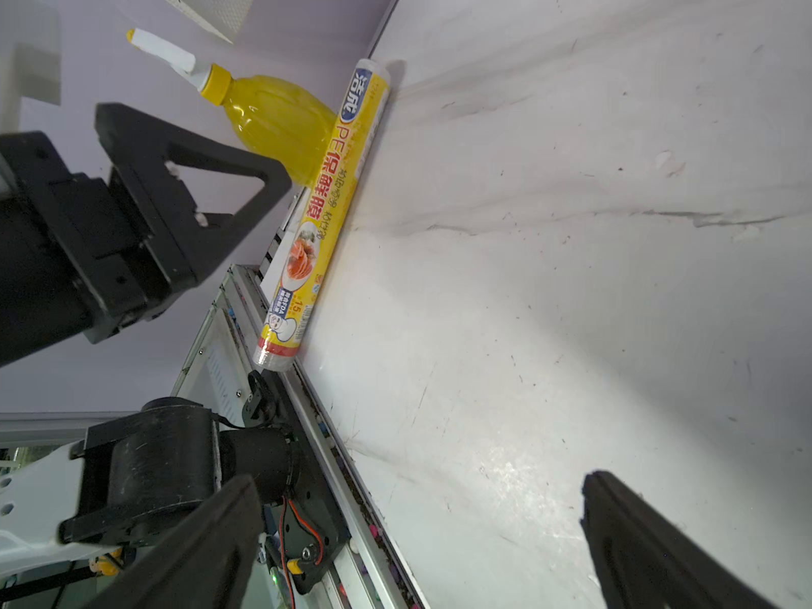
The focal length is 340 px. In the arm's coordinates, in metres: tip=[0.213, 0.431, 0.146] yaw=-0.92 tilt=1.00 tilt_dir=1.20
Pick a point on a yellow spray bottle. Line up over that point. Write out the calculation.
Yellow spray bottle: at (279, 119)
Where the gripper would land: (564, 461)
Gap right in the image: about -0.213 m
Gap up in the image: about 0.285 m
Image right, in the arm's axes = (cos(yaw), sin(yaw)) = (cos(-0.92), sin(-0.92)) = (0.606, -0.796)
Image up, in the arm's axes = (-sin(yaw), cos(yaw)) = (0.796, 0.606)
Move = gap right * image right + gap up * image up = -0.213 * (0.606, -0.796) + 0.285 * (0.796, 0.606) = (0.098, 0.342) m
Target = tip + move = (0.213, 0.431) + (0.098, 0.342) = (0.311, 0.773) m
Distance to move = sqrt(0.098^2 + 0.342^2) = 0.356 m
Lined up before moving (within 0.02 m)? 0.356 >= 0.02, so no
